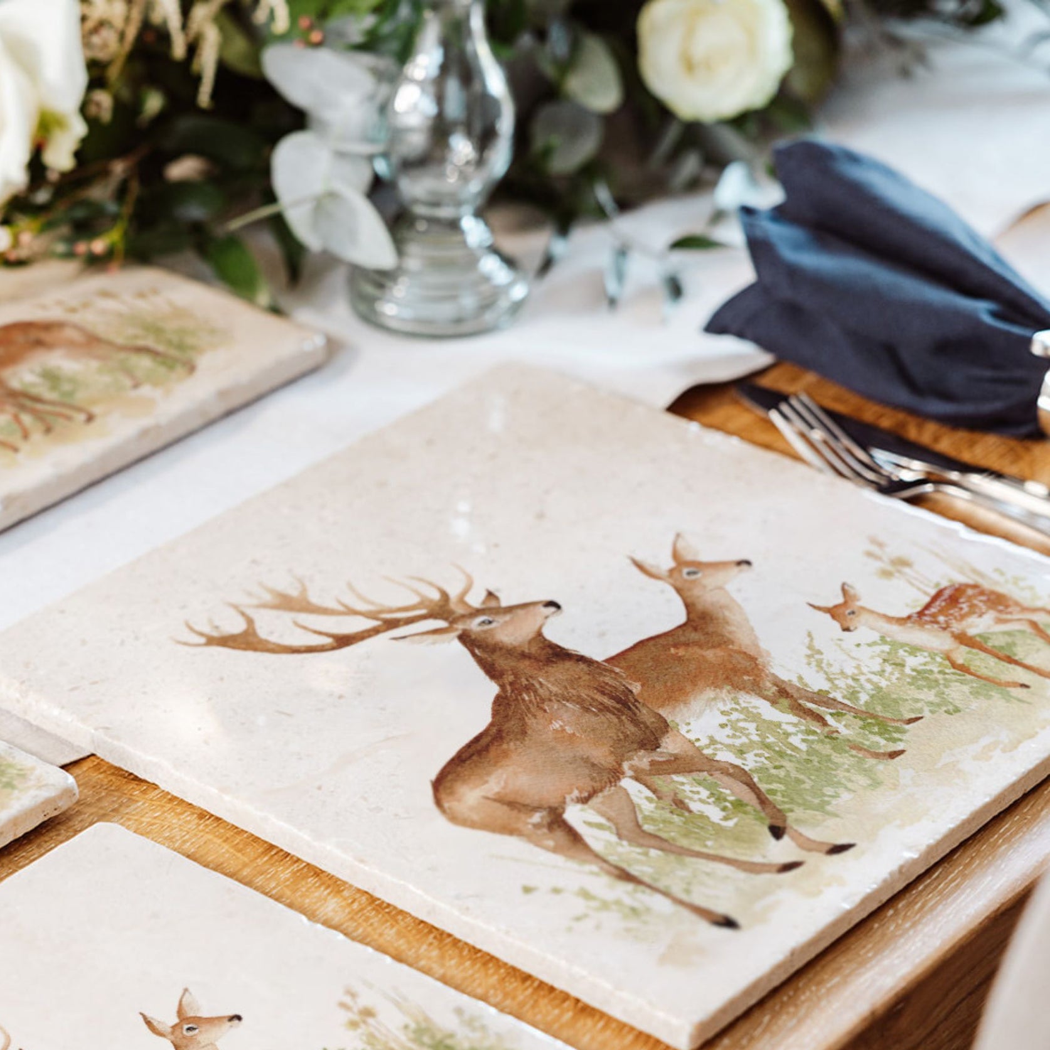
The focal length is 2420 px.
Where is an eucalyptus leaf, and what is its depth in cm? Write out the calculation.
Position in the image: (317, 77)
Edges: (261, 64), (375, 90)
Apparent span = sqrt((375 - 261)^2 + (90 - 64)^2) = 117 px
Actual span: about 4.6 cm
Distance from the camera = focal length * actual span / apparent span = 2420 * 4.6 / 117 = 95.1 cm
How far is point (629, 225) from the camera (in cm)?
106.4
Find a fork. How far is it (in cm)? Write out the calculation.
Position in the image: (840, 451)
Edges: (777, 412), (972, 497)
Apparent span = sqrt((972 - 777)^2 + (497 - 412)^2) = 213 px
Actual span: about 7.7 cm
Distance from the camera = focal length * actual span / apparent span = 2420 * 7.7 / 213 = 87.5 cm
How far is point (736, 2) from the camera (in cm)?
101.7
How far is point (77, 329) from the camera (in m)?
0.936
